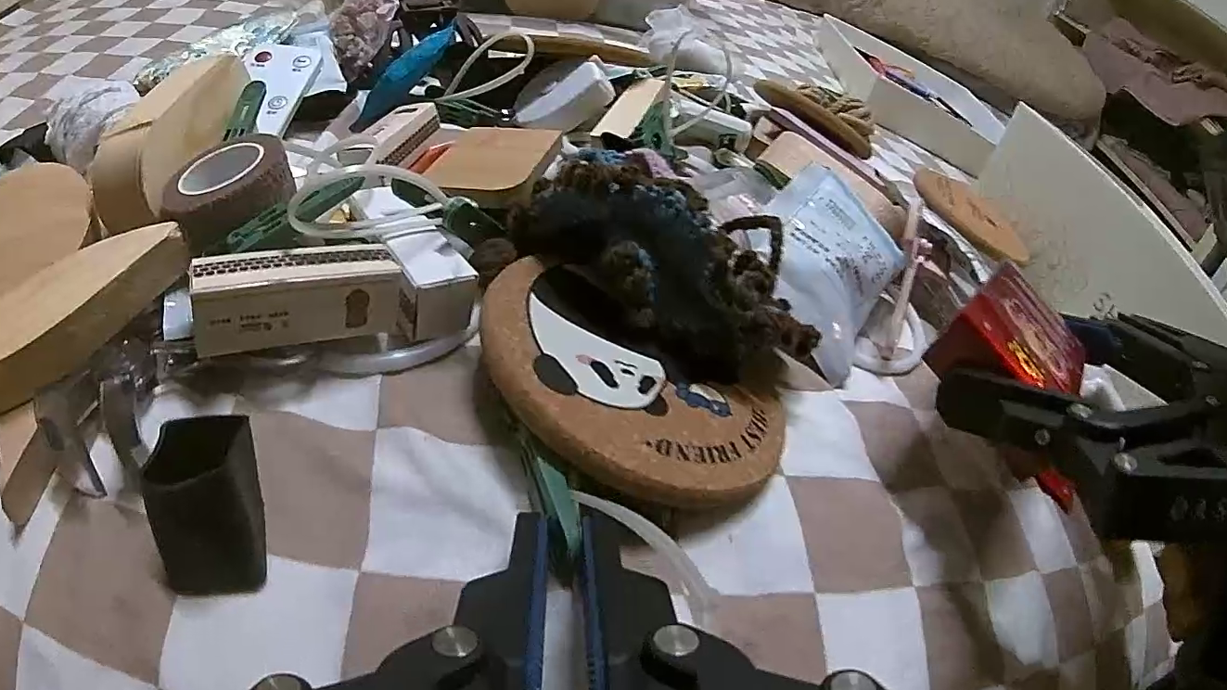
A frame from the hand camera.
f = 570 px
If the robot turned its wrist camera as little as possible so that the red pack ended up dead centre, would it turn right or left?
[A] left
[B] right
[B]
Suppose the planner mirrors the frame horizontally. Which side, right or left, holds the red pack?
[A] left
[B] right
[A]
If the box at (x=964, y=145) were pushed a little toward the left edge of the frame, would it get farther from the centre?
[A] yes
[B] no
[B]
